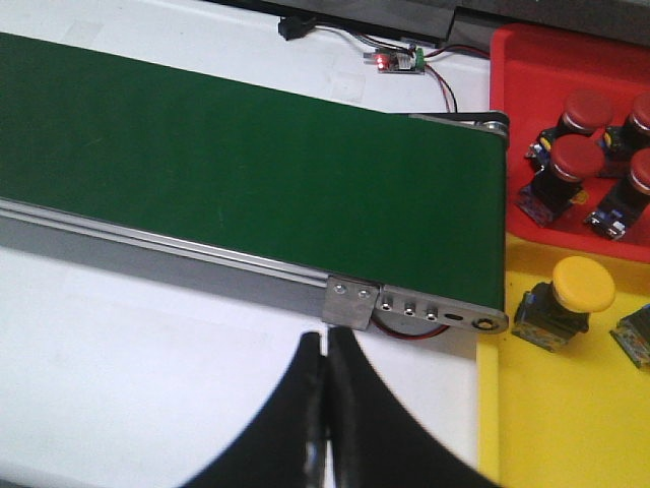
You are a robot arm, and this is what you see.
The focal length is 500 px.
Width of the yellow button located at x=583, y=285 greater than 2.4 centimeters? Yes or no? Yes.
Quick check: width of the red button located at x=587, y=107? Approximately 3.6 centimeters.
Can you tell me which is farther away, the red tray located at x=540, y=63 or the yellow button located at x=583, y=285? The red tray.
